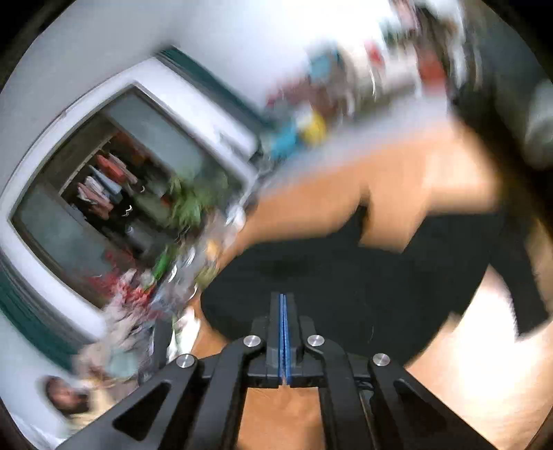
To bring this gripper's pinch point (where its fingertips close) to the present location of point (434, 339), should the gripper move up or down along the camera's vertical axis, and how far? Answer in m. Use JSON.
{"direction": "down", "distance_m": 0.067}

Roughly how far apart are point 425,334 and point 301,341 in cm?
19.5

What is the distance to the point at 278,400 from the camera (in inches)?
10.27

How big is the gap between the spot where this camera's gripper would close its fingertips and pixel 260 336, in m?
0.045

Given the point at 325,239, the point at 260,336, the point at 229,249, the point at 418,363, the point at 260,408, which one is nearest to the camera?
the point at 260,336

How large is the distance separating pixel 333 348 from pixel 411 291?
0.211 metres

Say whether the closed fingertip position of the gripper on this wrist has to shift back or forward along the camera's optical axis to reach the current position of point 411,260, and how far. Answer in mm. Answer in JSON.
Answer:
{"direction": "forward", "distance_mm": 117}

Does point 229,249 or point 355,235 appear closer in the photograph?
point 355,235

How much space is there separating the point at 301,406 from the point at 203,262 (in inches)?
22.38

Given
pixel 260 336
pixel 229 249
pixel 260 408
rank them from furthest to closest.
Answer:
pixel 229 249, pixel 260 408, pixel 260 336

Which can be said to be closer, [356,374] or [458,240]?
[356,374]

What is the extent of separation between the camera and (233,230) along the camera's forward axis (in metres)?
0.755

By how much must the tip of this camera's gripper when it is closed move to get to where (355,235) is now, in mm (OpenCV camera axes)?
(135, -54, 223)

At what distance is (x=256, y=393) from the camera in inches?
11.71

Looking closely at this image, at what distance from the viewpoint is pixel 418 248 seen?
24.6 cm

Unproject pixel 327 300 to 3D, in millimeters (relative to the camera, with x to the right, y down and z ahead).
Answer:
(74, 84, 304)

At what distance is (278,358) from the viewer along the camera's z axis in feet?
0.239

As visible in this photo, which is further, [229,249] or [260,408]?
[229,249]

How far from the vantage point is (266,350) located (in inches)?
3.06

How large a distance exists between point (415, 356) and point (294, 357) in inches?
7.65

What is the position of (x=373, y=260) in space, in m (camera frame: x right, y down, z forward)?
(0.145, 0.022, 0.295)

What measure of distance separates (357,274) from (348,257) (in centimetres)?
4.0

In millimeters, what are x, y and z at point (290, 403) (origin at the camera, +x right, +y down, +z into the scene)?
(19, 231, 245)

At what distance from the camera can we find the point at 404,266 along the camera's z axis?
0.251m

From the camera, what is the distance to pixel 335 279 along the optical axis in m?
0.321

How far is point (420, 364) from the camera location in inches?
6.42
